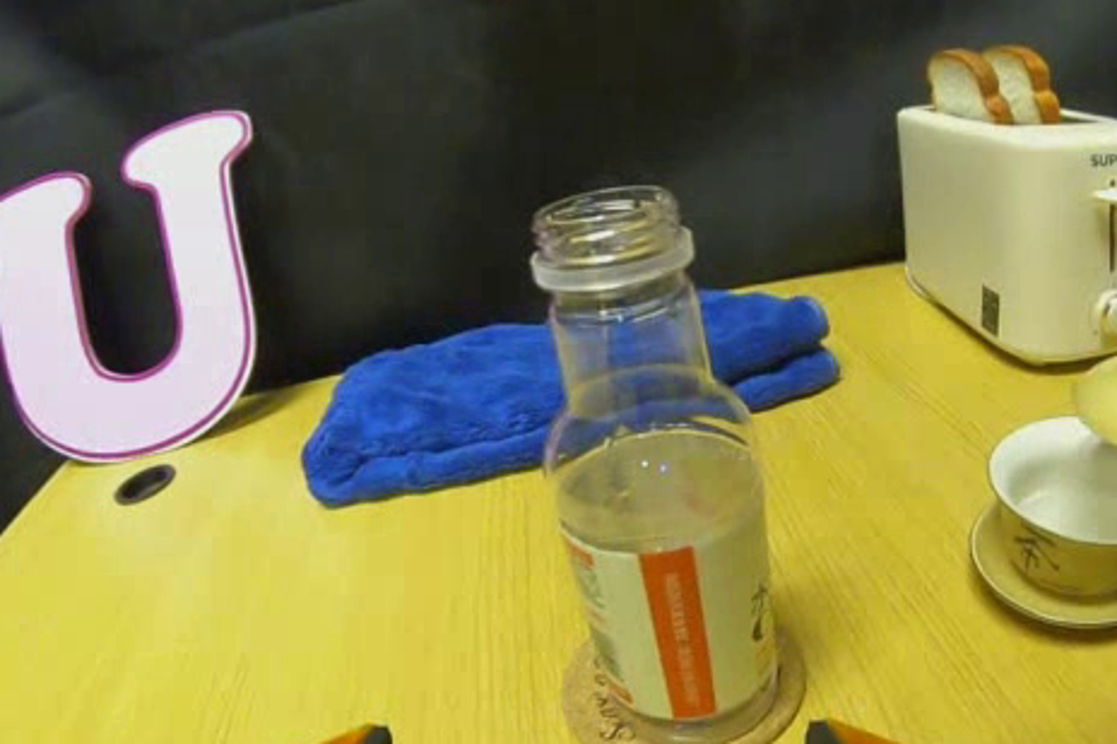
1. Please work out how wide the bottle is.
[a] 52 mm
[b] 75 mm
[a] 52 mm
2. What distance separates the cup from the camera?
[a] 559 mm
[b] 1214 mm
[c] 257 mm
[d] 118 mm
[c] 257 mm
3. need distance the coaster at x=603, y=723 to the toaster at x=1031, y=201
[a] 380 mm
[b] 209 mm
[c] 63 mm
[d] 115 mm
[a] 380 mm
